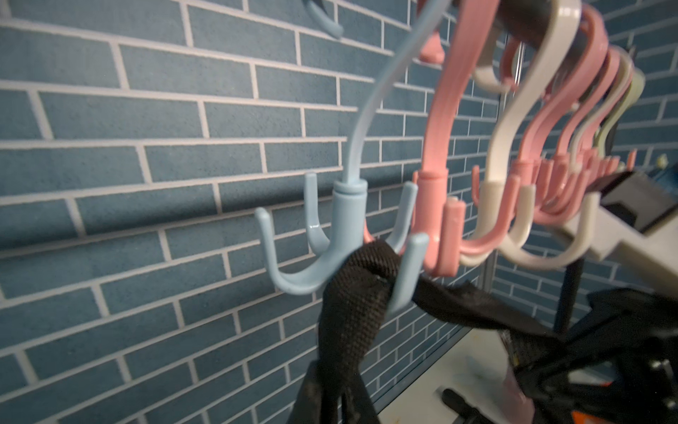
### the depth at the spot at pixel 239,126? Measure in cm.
28 cm.

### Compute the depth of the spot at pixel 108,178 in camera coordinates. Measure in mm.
I'd estimate 227 mm.

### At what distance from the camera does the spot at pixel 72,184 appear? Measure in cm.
21 cm, roughly.

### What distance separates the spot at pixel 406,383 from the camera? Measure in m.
I'd estimate 0.59 m.

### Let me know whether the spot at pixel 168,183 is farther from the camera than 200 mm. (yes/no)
yes

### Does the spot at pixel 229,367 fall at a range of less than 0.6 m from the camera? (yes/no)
yes

